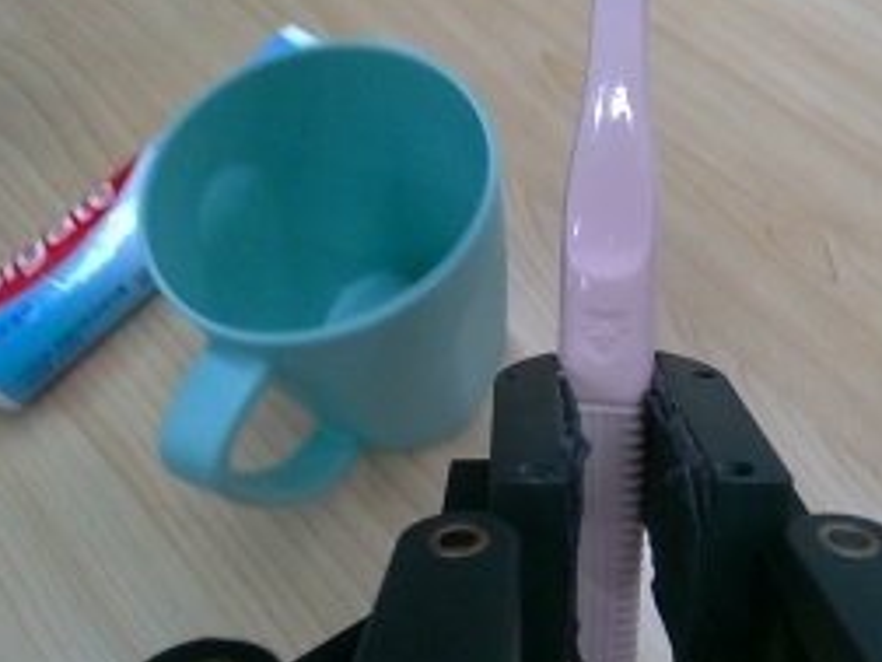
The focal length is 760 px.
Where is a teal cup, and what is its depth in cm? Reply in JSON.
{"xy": [337, 253], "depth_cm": 25.7}
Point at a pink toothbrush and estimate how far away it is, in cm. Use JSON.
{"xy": [614, 218], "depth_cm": 9.4}
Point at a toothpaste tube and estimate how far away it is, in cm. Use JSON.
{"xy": [61, 285], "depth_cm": 25.8}
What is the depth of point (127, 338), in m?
0.28
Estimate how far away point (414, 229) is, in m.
0.25
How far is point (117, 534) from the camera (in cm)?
25.2
